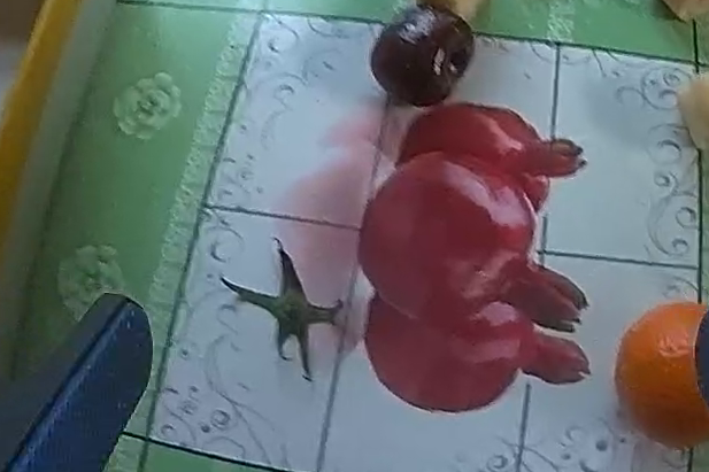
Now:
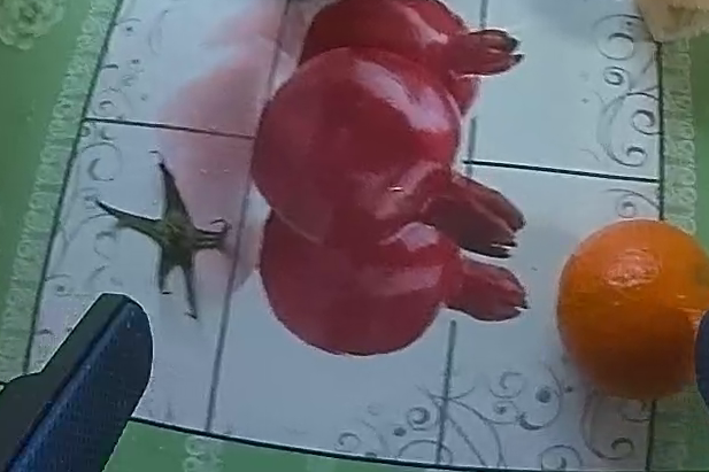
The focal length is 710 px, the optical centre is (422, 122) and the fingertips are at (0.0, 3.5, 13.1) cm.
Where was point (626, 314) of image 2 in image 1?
[672, 378]
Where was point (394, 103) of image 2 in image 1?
[478, 201]
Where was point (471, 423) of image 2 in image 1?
[541, 467]
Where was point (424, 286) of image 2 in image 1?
[504, 355]
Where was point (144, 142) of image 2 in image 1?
[262, 230]
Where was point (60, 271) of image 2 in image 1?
[184, 338]
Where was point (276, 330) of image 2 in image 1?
[379, 391]
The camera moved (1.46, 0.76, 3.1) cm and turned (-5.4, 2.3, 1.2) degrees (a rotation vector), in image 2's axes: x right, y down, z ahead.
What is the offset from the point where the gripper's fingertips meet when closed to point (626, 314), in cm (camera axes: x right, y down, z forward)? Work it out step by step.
Same point in image 1: (672, 378)
Lens distortion: too large to triangulate
Depth by eye ~ 12.3 cm
Right of the camera ~ 3.7 cm
Down from the camera ~ 3.5 cm
Offset = (right, down, depth) - fingertips = (3.7, 3.5, 12.3) - (0.0, 3.5, 13.1) = (3.7, 0.0, -0.8) cm
Between the fingers? maybe
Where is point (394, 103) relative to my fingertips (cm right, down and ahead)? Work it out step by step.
Same point in image 1: (478, 201)
Lens distortion: small
With the camera's turn undone = (478, 201) rotated by (5.4, -2.3, -1.2) degrees = (450, 133)
Parallax in x = 450 - 394 = 56 px
Pixels from centre = 450 - 422 = 28 px
Depth = (focal length * move right - pixels from centre * move ahead) / parallax = (710 * 1.46 - 28 * 3.1) / 56 = (1036.6 - 86.8) / 56 = 949.8 / 56 = 17.0 cm
Right of the camera = (x - centre x) * depth / focal length = (394 - 422) * 17.0 / 710 = -0.7 cm
Down from the camera = (y - centre y) * depth / focal length = (103 - 122) * 17.0 / 710 = -0.5 cm
Offset = (right, down, depth) - fingertips = (-0.7, -0.5, 17.0) - (0.0, 3.5, 13.1) = (-0.7, -4.0, 3.9) cm
Between the fingers? no
